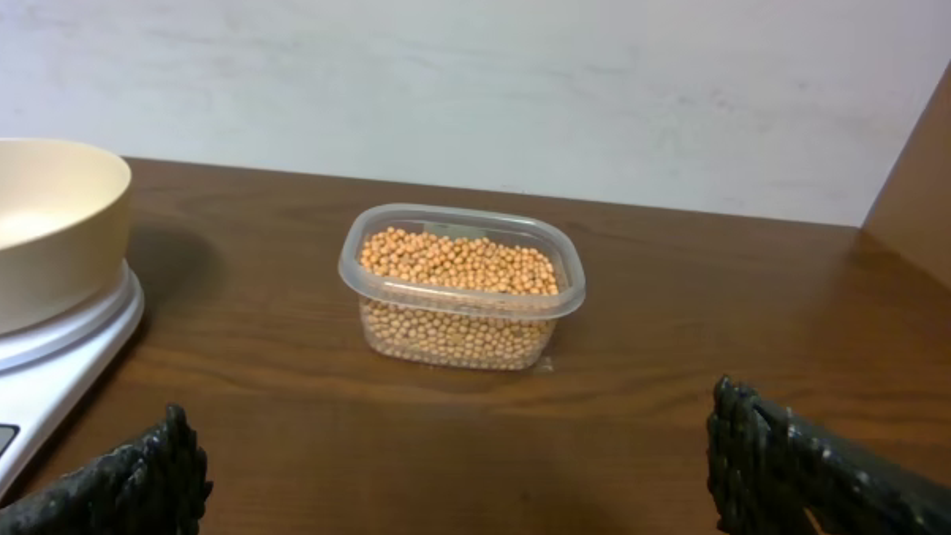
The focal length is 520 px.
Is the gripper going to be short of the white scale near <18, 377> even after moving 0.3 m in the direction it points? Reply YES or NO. NO
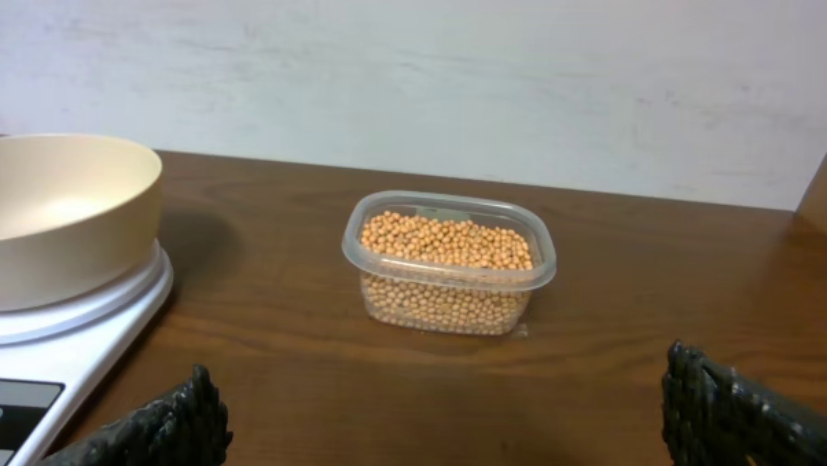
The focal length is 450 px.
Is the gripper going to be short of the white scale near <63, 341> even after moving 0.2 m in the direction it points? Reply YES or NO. NO
